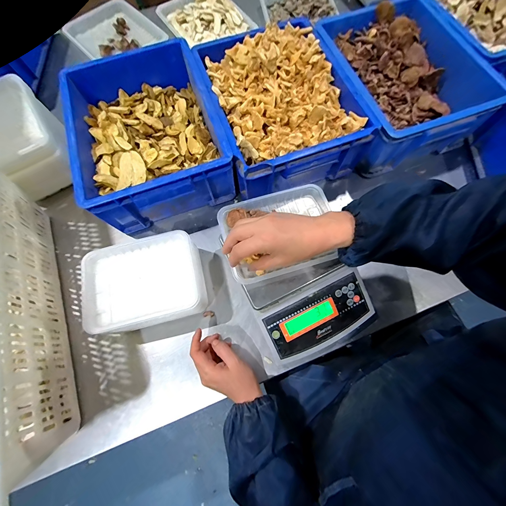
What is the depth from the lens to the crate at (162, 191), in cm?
50.6
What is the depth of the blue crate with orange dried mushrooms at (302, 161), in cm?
51.0
